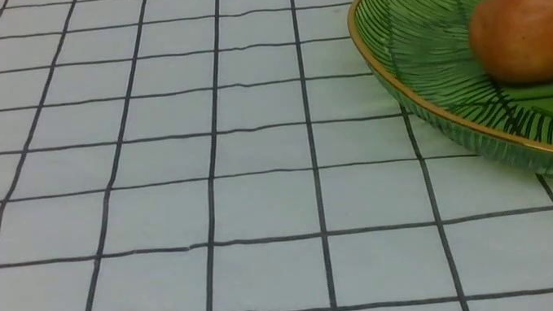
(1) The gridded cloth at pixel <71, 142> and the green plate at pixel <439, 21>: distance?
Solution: Best guess: 214 mm.
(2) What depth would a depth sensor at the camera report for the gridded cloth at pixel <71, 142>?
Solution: Roughly 371 mm from the viewpoint.
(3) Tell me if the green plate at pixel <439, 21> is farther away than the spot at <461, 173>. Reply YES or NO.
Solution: YES
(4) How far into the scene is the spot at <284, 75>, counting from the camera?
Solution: About 405 mm from the camera.
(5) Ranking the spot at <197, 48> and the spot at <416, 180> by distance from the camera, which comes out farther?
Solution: The spot at <197, 48>, I'd say.
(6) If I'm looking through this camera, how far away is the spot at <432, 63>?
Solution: It's about 396 mm away.
